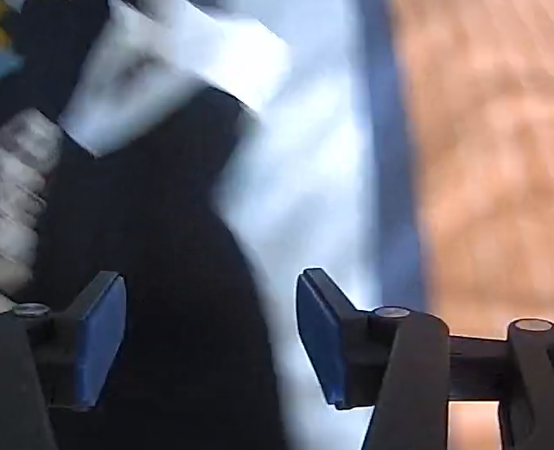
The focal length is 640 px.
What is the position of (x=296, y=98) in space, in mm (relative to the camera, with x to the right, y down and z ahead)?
(14, -93, 465)

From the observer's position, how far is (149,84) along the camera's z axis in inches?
18.58

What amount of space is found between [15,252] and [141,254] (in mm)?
109

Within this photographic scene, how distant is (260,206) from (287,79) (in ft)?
0.411

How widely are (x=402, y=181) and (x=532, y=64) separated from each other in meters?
0.139

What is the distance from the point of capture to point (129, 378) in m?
0.336

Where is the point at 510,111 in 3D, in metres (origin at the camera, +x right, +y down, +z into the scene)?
(0.154, -0.070, 0.396)

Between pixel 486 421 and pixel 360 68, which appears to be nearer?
pixel 486 421

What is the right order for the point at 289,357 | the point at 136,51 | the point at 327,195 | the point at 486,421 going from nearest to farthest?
the point at 486,421 < the point at 289,357 < the point at 327,195 < the point at 136,51

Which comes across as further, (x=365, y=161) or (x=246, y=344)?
(x=365, y=161)

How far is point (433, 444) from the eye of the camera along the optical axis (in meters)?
0.066

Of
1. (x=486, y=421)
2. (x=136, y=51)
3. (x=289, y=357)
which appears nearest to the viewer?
(x=486, y=421)

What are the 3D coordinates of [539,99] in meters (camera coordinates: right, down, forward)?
(0.177, -0.078, 0.397)

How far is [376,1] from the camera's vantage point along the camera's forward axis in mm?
516

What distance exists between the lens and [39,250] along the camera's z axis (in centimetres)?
42.0

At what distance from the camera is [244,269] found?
1.216 ft

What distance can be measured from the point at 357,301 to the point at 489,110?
0.160m

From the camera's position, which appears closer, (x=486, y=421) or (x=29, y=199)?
(x=486, y=421)

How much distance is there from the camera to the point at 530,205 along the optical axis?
34.7 cm

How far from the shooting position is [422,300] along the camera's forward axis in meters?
0.330

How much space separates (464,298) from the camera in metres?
0.323

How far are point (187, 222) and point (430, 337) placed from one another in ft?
1.021

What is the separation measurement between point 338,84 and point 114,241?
196 millimetres
